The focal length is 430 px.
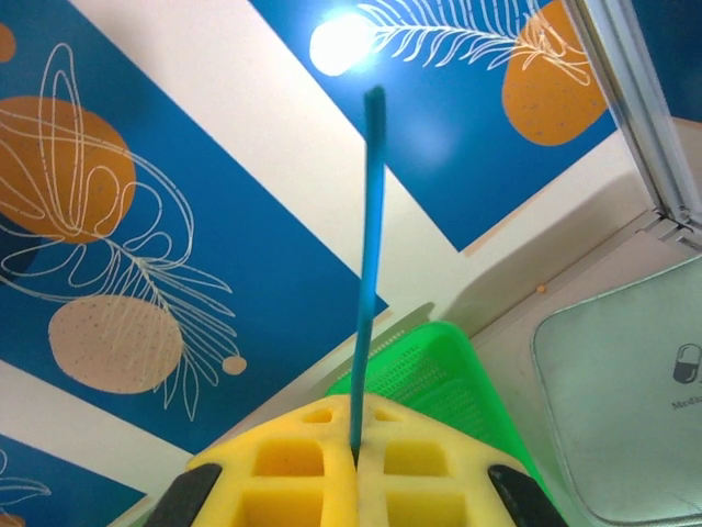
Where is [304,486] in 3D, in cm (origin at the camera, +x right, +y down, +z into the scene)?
(-0.6, 3.1, 6.0)

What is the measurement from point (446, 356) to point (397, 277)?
128 mm

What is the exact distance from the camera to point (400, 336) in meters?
0.656

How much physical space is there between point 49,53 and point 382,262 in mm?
424

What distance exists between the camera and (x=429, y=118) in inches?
19.53

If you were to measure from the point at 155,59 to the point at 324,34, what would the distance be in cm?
17.0

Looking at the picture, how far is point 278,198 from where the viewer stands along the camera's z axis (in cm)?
51.4

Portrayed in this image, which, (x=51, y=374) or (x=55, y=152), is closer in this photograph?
(x=55, y=152)

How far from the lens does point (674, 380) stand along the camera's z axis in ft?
1.210

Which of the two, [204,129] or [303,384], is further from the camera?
[303,384]

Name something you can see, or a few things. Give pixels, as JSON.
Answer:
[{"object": "thin blue cable", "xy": [368, 276]}]

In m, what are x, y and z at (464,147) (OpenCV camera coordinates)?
(0.140, -0.140, 0.521)

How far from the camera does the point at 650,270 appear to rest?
0.539 m

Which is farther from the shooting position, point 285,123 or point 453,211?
point 453,211

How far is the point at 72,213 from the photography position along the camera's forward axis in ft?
1.585

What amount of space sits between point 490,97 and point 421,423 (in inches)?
19.52

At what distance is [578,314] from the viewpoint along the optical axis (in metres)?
0.460

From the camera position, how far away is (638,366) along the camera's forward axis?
0.394 metres
